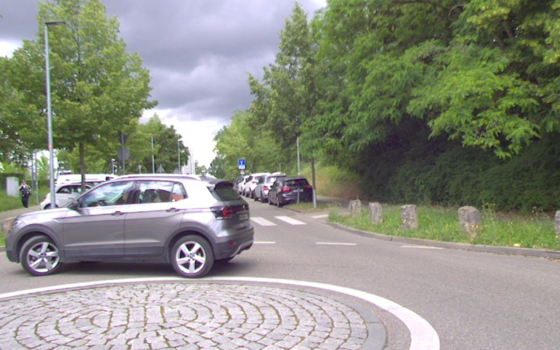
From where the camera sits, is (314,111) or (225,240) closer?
(225,240)

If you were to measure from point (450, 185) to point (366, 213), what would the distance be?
4059 millimetres

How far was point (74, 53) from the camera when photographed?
831 inches

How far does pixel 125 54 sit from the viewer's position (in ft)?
71.4

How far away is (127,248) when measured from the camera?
8.57 meters

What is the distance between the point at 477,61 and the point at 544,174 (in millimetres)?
3631

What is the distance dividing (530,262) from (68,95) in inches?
735

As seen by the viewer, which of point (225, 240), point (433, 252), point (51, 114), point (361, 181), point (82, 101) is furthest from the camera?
point (361, 181)

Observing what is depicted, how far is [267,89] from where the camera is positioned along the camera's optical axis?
23693mm

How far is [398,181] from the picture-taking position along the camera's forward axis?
22.3 meters

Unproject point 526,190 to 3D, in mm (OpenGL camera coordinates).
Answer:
(7064, -413, -15386)

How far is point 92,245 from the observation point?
28.7 ft

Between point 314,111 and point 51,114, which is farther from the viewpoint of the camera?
point 314,111

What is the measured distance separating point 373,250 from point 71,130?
14.5 meters

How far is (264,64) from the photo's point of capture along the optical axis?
932 inches

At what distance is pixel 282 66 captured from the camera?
24.7 meters

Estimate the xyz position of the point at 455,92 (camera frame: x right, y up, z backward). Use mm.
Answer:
(3983, 1811, -12183)

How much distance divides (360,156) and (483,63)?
1910 cm

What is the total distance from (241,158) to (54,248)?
44.3 metres

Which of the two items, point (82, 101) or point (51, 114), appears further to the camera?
point (82, 101)

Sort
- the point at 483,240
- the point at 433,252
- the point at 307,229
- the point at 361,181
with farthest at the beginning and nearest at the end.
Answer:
1. the point at 361,181
2. the point at 307,229
3. the point at 483,240
4. the point at 433,252

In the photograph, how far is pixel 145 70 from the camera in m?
20.9

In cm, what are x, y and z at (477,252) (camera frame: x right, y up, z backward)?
(361, -138, -988)
